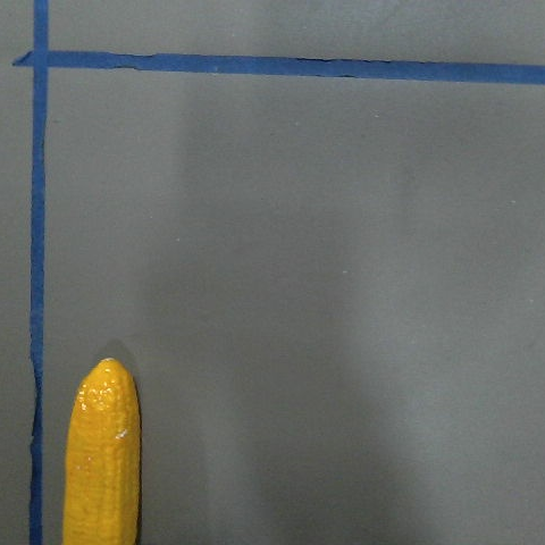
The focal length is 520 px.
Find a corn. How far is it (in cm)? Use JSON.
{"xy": [105, 430], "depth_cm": 31.2}
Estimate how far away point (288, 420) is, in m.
0.33
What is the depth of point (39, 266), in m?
0.34
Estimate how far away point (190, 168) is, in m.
0.32
